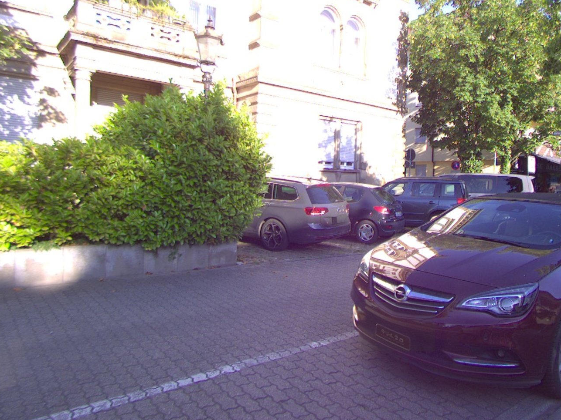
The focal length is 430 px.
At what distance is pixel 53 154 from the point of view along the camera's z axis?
18.7ft

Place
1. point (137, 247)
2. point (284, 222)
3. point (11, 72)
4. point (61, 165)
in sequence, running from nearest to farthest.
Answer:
point (61, 165) → point (137, 247) → point (284, 222) → point (11, 72)

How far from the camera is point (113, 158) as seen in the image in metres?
6.16

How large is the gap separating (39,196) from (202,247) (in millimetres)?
2313

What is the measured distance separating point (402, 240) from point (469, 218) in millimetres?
722

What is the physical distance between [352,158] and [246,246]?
914 centimetres

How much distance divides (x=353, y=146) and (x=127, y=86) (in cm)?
845

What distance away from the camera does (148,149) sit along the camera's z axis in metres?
6.62

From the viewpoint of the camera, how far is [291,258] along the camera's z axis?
789 cm

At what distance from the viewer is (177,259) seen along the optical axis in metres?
6.75

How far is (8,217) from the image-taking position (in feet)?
17.6

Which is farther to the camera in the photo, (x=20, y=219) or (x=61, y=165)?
(x=61, y=165)

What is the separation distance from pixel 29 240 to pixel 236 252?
305 cm

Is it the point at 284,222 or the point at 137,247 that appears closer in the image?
the point at 137,247

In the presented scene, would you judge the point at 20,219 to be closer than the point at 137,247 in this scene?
Yes

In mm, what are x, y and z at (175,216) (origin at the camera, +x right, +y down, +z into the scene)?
(-1497, 77, 6414)

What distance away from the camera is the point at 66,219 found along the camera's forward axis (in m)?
6.20

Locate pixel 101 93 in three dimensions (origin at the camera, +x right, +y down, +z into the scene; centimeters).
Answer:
(-519, -329, 1306)

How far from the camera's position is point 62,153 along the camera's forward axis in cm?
588

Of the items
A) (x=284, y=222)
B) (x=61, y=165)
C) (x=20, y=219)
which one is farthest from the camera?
(x=284, y=222)

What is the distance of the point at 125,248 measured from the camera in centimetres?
631

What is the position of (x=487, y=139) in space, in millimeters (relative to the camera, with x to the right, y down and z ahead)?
(9113, -2984, 18239)

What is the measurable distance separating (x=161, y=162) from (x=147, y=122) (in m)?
0.76
